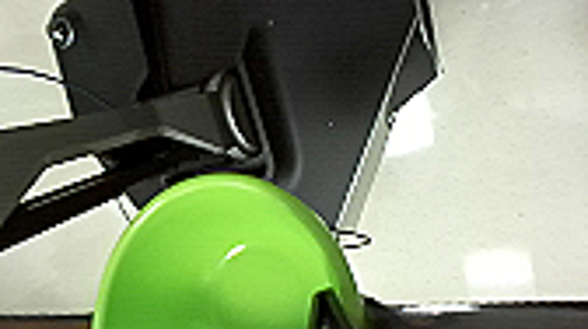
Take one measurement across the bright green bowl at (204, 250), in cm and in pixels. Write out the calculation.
Physical size: about 12.4 cm
Opposite edges: (113, 250), (341, 250)
Apparent size = 341 - 113 = 228 px
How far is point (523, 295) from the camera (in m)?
0.714
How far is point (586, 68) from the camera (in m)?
0.580
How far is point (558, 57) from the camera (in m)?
0.588
